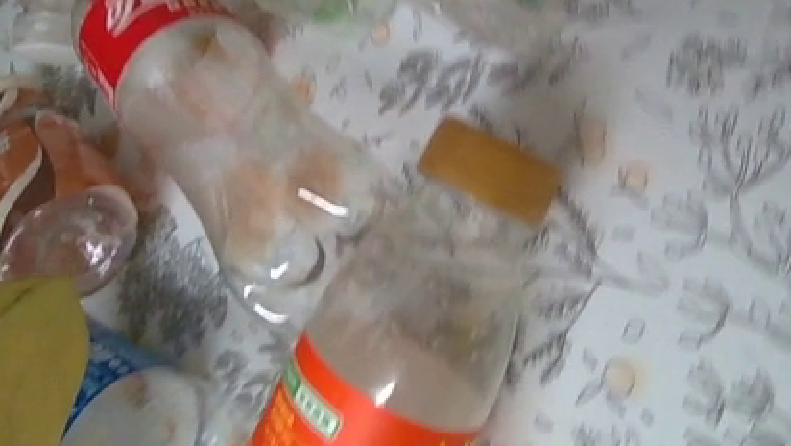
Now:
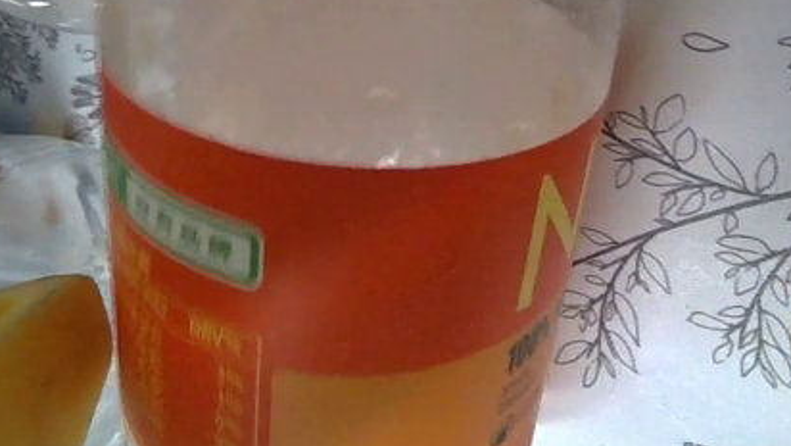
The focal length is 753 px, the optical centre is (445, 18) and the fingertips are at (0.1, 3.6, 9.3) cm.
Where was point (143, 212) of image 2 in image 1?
[301, 400]
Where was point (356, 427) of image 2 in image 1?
out of view
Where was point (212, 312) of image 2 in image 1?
out of view
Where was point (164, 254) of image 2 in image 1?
[301, 419]
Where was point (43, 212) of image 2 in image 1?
[170, 427]
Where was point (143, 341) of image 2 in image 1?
out of view
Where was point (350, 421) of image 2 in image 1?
out of view
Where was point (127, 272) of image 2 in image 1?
[278, 425]
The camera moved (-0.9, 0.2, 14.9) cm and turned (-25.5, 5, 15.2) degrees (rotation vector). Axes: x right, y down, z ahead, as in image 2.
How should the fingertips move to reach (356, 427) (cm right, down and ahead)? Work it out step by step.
In image 1: out of view, so can't triangulate
Estimated depth ≈ 7.8 cm
Right of the camera = (x - centre x) · depth / focal length = (356 - 445) · 7.8 / 753 = -0.9 cm
Down from the camera = (y - centre y) · depth / focal length = (427 - 18) · 7.8 / 753 = 4.2 cm
Offset = (right, down, depth) - fingertips = (-0.9, 4.2, 7.8) - (0.1, 3.6, 9.3) = (-1.0, 0.6, -1.5) cm
Is that point where the fingertips would close? yes
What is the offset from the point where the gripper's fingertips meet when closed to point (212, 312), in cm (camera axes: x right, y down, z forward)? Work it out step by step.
In image 1: out of view, so can't triangulate
Estimated depth ≈ 7.5 cm
Right of the camera = (x - centre x) · depth / focal length = (212 - 445) · 7.5 / 753 = -2.3 cm
Down from the camera = (y - centre y) · depth / focal length = (312 - 18) · 7.5 / 753 = 2.9 cm
Offset = (right, down, depth) - fingertips = (-2.3, 2.9, 7.5) - (0.1, 3.6, 9.3) = (-2.4, -0.7, -1.8) cm
Is that point where the fingertips would close? maybe
